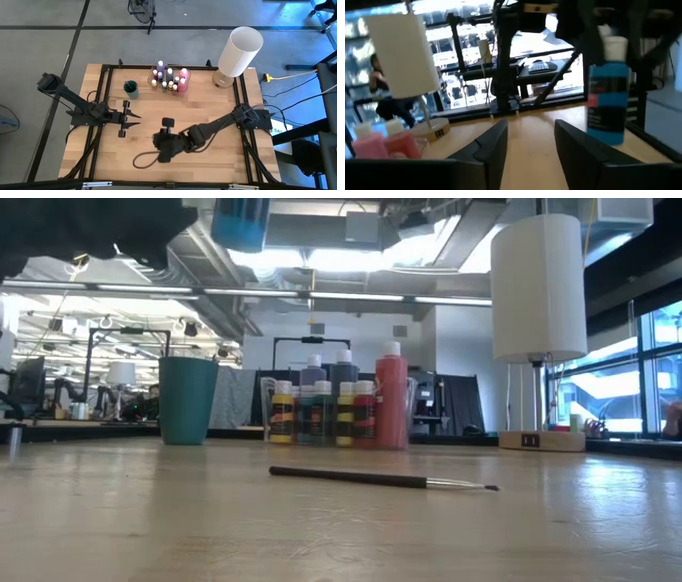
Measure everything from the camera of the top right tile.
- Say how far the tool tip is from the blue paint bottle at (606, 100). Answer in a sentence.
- The gap between the jaw tips and the blue paint bottle at (606, 100) is about 0.106 metres.
